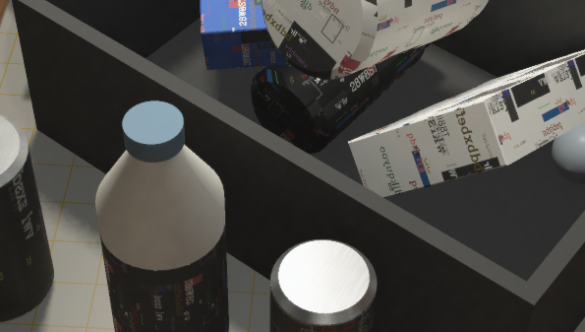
the point at column 408, row 306 → the bottle at column 164, row 251 length:
14.9 cm.
3D distance between the point at column 138, row 180 and the point at column 112, row 236:
3.7 cm.
the bottle at column 164, row 251 camera range:
61.8 cm.
the point at column 465, row 234 range from camera:
78.7 cm.
depth at the point at column 408, row 306:
68.0 cm.
depth diff the point at column 222, row 99 - the point at column 138, row 180:
26.3 cm.
the point at column 352, row 84 behind the point at column 112, row 236 (depth):
18.3 cm.
measured depth of the point at column 327, row 129:
79.6 cm.
